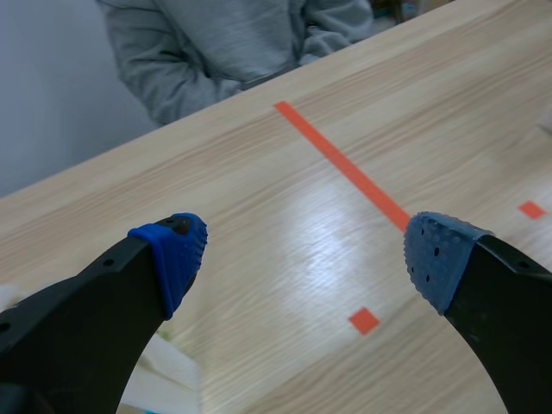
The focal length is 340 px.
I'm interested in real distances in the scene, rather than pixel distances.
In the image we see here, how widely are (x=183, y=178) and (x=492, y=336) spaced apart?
40.3 centimetres

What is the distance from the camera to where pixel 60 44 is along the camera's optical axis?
2.302ft

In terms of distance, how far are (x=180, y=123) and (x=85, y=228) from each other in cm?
20.3

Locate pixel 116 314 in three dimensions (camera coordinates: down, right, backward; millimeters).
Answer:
(24, -39, -81)

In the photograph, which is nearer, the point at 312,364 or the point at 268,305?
the point at 312,364

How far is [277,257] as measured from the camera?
352 millimetres

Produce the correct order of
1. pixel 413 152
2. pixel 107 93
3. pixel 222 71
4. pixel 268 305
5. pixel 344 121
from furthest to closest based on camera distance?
pixel 107 93
pixel 222 71
pixel 344 121
pixel 413 152
pixel 268 305

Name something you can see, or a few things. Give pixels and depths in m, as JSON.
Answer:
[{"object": "blurred white card", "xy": [163, 373], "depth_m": 0.293}]

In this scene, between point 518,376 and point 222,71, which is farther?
point 222,71

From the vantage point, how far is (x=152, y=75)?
2.008 ft

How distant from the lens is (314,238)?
0.360m

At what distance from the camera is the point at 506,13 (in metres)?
0.594

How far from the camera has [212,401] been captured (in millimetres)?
277

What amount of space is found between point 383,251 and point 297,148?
0.181m

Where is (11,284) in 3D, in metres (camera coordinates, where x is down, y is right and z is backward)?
(0.078, -0.298, -0.373)

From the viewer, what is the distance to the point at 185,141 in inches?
19.00

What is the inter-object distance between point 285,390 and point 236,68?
0.559 m

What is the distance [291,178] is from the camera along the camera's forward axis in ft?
1.366
